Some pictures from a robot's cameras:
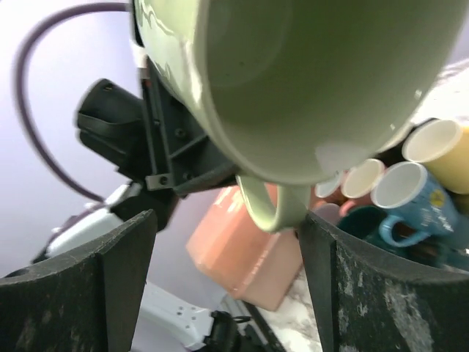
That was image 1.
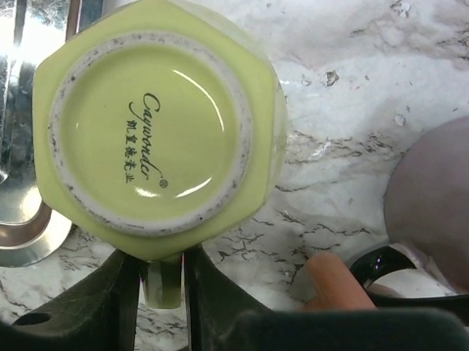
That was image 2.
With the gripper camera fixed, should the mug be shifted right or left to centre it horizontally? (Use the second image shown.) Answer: Right
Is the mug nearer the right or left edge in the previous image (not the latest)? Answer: Right
